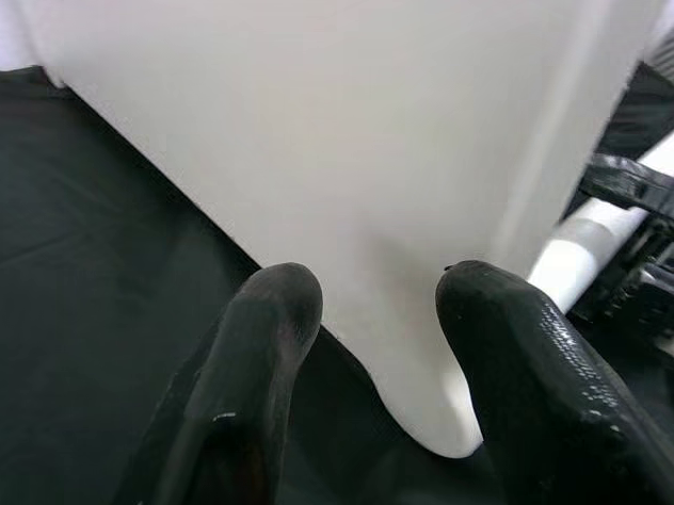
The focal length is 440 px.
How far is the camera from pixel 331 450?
0.19m

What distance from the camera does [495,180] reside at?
105mm

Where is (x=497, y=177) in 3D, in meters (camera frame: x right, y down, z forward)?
(0.039, -0.018, 0.104)

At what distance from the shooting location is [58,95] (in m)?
0.42

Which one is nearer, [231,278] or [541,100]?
[541,100]

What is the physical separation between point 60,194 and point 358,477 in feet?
0.92

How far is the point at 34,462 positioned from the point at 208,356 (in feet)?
0.54

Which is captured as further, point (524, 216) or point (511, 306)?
point (524, 216)

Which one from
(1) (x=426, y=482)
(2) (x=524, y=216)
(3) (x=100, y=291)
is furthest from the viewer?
(3) (x=100, y=291)

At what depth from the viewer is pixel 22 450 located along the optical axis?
6.94 inches

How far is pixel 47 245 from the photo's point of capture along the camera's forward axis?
0.881ft

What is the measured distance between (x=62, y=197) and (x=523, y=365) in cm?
33.4

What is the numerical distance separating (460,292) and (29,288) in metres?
0.25

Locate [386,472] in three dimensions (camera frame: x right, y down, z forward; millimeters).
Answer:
(21, 94, 183)

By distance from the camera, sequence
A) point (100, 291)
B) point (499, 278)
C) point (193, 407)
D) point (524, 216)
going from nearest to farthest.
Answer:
point (193, 407)
point (499, 278)
point (524, 216)
point (100, 291)

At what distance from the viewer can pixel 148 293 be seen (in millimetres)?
246

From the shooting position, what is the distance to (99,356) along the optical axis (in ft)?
0.70

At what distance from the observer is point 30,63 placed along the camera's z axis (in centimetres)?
44.3

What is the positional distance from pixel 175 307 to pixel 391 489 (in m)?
0.14

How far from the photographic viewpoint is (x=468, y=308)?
3.20 inches

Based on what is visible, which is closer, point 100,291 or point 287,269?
point 287,269

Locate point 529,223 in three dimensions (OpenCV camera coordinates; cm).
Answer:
(4.8, -0.7, 10.7)

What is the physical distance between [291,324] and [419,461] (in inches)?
5.59
